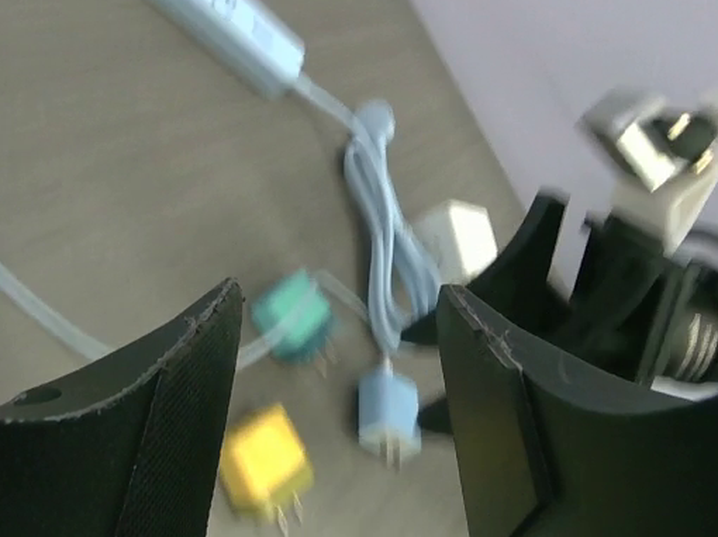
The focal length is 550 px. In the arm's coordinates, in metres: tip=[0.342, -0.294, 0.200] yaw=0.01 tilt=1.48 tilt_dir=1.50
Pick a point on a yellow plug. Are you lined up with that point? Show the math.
Yellow plug: at (265, 468)
Where the gripper would land if it went straight down: (95, 415)
Gap right in the image ≈ 0.085 m
Gap up in the image ≈ -0.017 m
Image right, in the arm's axes = (cos(yaw), sin(yaw)) = (cos(0.01), sin(0.01)) = (1.000, 0.010)
Image up, in the arm's axes = (-sin(yaw), cos(yaw)) = (-0.010, 1.000)
Move = gap right · image right + gap up · image up = 0.085 · (1.000, 0.010) + (-0.017) · (-0.010, 1.000) = (0.085, -0.016) m
Target = tip + move = (0.342, -0.294) + (0.085, -0.016) = (0.427, -0.310) m
Distance to move = √(0.085² + (-0.016)²) = 0.086 m
Lined up (within 0.02 m)? 0.086 ≥ 0.02, so no
